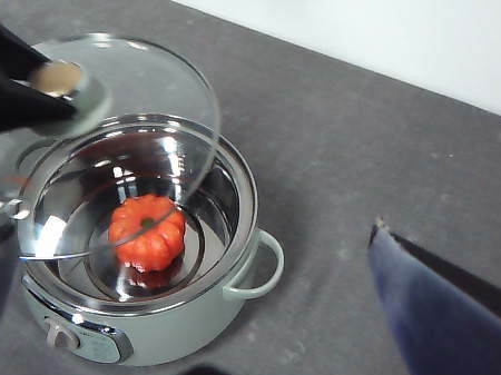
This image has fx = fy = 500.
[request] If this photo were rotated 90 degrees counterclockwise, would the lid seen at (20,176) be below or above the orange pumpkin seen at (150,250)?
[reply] below
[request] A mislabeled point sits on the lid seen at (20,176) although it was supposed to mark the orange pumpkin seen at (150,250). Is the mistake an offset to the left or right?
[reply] left
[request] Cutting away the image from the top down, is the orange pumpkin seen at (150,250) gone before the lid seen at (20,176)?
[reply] no
